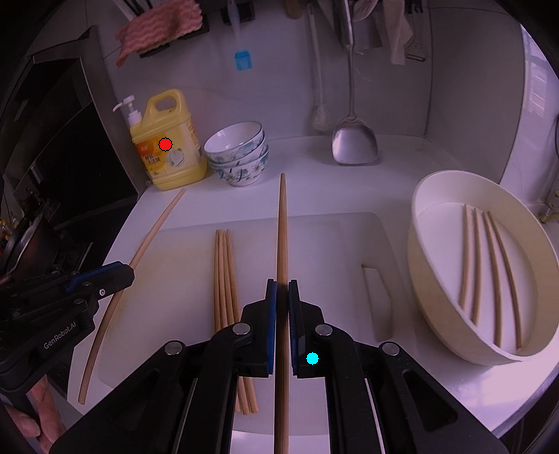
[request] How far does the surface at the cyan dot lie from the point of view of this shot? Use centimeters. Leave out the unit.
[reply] 6.6
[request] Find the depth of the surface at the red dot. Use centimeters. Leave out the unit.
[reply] 36.2
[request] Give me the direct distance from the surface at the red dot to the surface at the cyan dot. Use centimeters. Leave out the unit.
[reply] 45.0
